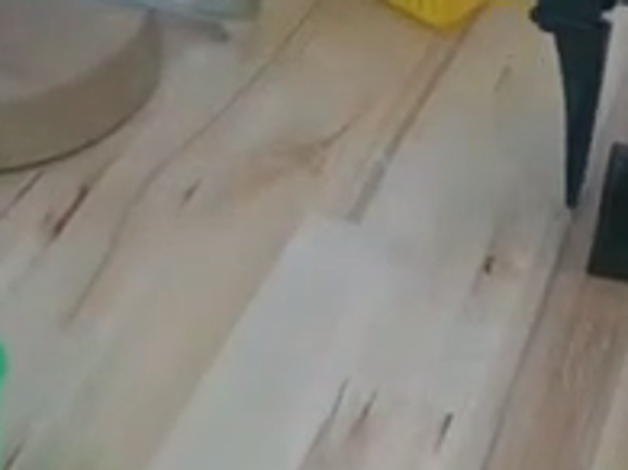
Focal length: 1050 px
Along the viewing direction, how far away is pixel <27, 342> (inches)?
14.5 in.
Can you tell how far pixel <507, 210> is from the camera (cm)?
41.2 cm.
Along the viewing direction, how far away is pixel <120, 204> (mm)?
416 mm.
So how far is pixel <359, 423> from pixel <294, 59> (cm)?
19.8 cm.
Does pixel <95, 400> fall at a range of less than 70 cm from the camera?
Yep.
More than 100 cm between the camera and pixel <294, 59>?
Nope.
